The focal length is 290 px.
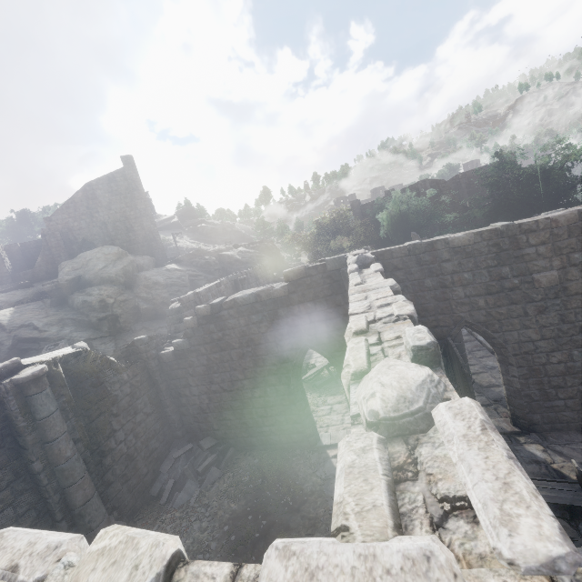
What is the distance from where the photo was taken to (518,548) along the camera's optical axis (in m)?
0.83

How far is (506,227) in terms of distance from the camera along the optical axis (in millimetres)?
8344

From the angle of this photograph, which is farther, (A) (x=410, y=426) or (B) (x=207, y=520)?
(B) (x=207, y=520)

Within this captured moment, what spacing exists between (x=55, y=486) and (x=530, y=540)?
1070 centimetres

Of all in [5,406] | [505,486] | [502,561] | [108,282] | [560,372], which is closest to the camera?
[502,561]

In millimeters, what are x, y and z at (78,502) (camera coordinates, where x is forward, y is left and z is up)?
(7918, 5778, -5753)

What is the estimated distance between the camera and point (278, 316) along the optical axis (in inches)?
418

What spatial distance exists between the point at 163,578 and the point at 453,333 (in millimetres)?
10048

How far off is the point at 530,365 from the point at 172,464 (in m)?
13.1

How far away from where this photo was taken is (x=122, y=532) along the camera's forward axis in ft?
4.06

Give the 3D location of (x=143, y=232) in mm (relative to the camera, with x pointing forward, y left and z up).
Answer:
(34375, 17456, 6929)

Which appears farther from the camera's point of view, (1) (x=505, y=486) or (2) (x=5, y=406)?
(2) (x=5, y=406)

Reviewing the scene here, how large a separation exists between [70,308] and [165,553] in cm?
3150

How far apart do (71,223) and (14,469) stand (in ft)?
105

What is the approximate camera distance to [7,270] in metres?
29.4

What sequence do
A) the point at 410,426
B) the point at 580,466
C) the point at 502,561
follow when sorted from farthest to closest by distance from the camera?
the point at 580,466 > the point at 410,426 > the point at 502,561

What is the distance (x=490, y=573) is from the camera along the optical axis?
2.74 ft

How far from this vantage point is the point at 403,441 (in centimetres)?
140

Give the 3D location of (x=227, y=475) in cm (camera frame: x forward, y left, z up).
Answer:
(1093, 237, -692)

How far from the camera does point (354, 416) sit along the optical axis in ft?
5.54

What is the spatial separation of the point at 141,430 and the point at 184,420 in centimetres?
193

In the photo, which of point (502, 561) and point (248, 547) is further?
point (248, 547)

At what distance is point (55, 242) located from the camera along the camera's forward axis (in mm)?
30859
